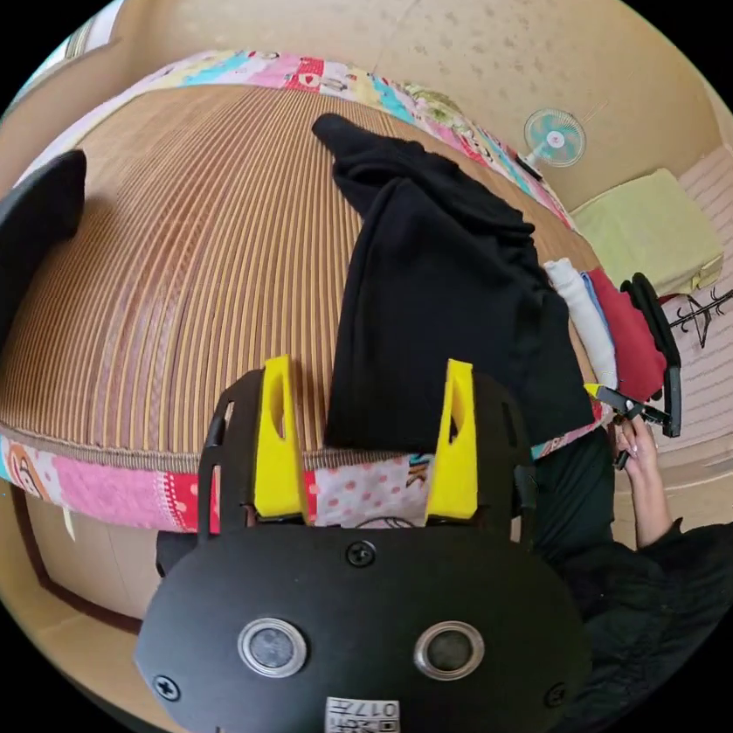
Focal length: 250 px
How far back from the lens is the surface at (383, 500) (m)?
It's about 0.221 m away.
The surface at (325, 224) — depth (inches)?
Approximately 10.7 in.
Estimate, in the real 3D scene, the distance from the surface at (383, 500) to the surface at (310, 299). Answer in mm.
About 210 mm apart.
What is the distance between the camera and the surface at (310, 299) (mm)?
234 mm from the camera.
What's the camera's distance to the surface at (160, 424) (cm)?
It's about 15.5 cm away.
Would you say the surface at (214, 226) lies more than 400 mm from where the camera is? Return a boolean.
False
